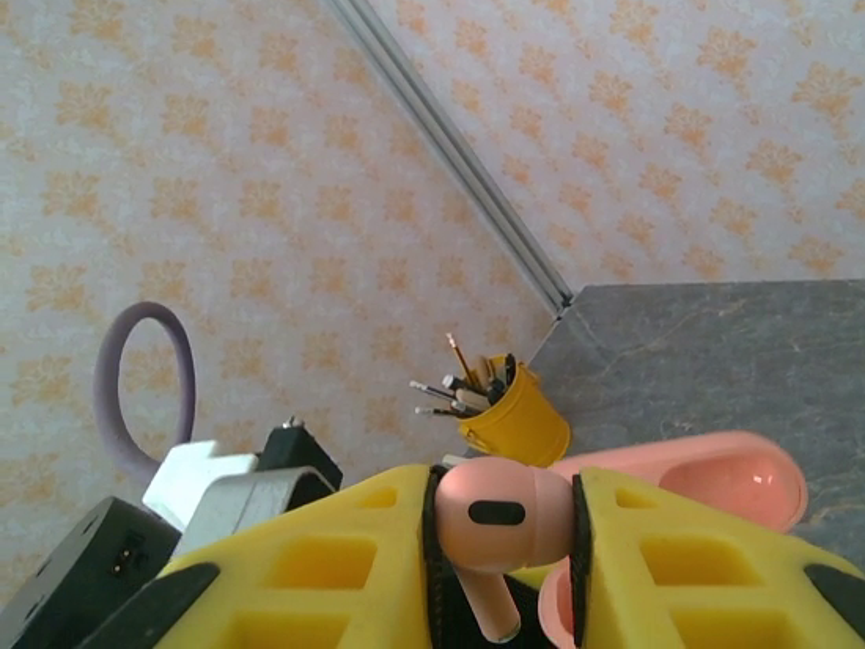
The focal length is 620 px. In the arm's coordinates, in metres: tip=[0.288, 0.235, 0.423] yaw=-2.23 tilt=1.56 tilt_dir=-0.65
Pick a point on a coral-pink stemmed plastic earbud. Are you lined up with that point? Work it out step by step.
Coral-pink stemmed plastic earbud: at (489, 511)
Spot straight below the gripper: (512, 497)
Gap right in the image ≈ 0.001 m
Gap up in the image ≈ -0.009 m
Image right, in the arm's axes = (cos(yaw), sin(yaw)) = (cos(-2.23), sin(-2.23)) = (-0.612, -0.790)
Image up, in the arm's axes = (-sin(yaw), cos(yaw)) = (0.790, -0.612)
Move = gap right · image right + gap up · image up = 0.001 · (-0.612, -0.790) + (-0.009) · (0.790, -0.612) = (-0.008, 0.005) m
Target = tip + move = (0.288, 0.235) + (-0.008, 0.005) = (0.280, 0.240) m
Length of the move = √((-0.008)² + 0.005²) = 0.009 m
Lined up (within 0.02 m)? 0.009 < 0.02, so yes
